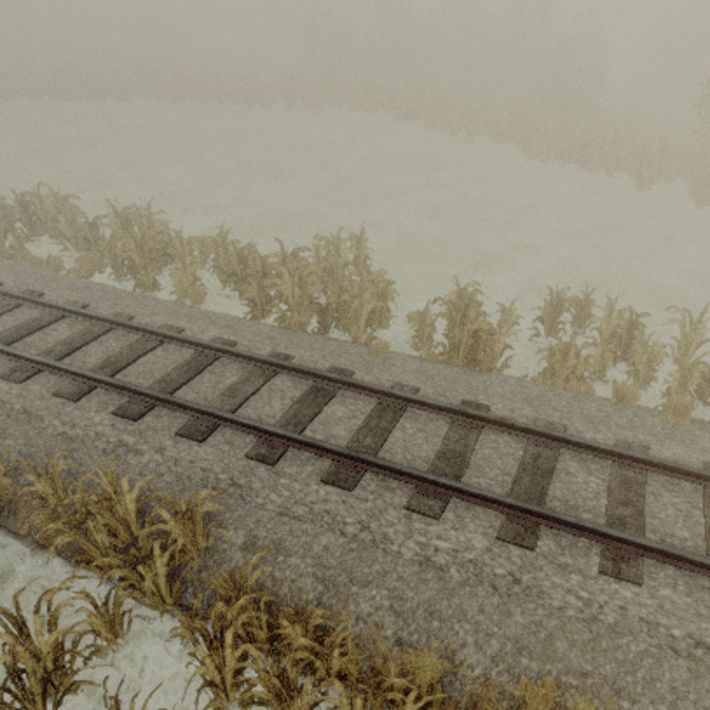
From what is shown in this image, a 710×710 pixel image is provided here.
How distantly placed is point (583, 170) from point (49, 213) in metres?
20.8

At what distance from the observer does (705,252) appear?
16.6 metres

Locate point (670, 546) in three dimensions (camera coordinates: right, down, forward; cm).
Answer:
(372, 225, 621)

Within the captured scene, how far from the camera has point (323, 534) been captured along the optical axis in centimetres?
717

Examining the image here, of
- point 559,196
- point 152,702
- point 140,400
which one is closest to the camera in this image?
point 152,702

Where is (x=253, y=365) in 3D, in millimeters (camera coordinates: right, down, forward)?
(-1713, 166, 10078)

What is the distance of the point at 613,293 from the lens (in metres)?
14.5

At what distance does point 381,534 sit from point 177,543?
2.36 meters

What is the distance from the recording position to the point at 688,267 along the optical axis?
1568cm

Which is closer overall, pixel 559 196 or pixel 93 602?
pixel 93 602

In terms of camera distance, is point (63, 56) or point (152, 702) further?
point (63, 56)

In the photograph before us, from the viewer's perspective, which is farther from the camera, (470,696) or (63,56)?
(63,56)

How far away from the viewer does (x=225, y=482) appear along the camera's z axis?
7.93 metres

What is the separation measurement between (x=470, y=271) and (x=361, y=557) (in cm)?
1098

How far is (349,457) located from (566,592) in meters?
3.26

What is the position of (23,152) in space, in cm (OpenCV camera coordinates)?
(-1573, -981, 2877)

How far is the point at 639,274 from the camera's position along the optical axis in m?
15.4

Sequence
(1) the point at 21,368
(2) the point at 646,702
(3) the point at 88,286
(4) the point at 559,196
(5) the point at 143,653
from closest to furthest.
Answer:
(2) the point at 646,702, (5) the point at 143,653, (1) the point at 21,368, (3) the point at 88,286, (4) the point at 559,196

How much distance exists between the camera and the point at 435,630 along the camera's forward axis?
237 inches

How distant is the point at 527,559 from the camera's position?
648 centimetres

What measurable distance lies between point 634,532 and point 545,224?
1468cm

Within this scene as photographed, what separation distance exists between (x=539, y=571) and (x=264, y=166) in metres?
24.1
